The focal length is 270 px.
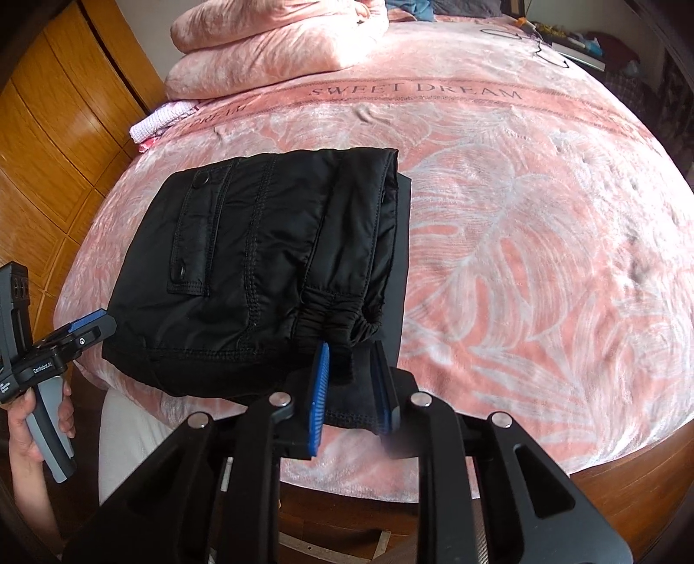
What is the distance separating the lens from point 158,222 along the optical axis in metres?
0.207

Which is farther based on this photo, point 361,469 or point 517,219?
point 517,219

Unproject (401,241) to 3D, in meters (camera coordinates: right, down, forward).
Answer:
(0.041, -0.033, 0.205)

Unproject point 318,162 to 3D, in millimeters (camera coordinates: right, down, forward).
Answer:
(-21, -87, 175)

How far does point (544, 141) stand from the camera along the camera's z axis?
0.262 m

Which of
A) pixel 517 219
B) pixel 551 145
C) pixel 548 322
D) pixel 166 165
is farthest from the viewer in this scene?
pixel 166 165

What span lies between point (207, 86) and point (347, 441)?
87.8cm

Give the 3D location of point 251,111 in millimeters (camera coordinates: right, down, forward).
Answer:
(-210, -374, 462)

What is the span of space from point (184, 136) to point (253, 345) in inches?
25.99

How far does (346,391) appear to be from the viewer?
0.154m

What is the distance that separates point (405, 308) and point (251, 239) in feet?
0.420

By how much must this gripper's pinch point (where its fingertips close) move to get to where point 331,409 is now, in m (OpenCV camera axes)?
(-0.012, 0.043, 0.028)

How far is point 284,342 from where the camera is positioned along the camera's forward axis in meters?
0.150

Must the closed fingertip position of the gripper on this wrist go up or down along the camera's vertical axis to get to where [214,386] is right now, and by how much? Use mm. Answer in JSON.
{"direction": "down", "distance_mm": 36}

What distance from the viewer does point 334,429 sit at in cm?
17.5

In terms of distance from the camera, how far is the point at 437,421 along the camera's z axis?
6.4 centimetres

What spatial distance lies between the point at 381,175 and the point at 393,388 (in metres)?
0.126

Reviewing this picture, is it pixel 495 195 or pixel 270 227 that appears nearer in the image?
pixel 270 227

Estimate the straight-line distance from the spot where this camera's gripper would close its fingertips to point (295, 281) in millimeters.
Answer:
56

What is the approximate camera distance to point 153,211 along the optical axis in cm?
22.0

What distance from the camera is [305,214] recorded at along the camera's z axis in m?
0.163

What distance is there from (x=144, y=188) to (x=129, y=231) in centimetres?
14.1

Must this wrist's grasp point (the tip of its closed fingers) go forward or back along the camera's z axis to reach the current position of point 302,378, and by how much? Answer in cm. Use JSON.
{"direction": "back", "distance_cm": 4.1}

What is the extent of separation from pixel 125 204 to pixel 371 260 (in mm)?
641

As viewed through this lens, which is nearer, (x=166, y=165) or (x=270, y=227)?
(x=270, y=227)

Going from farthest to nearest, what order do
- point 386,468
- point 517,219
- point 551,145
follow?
point 551,145, point 517,219, point 386,468

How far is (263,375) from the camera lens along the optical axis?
15.5cm
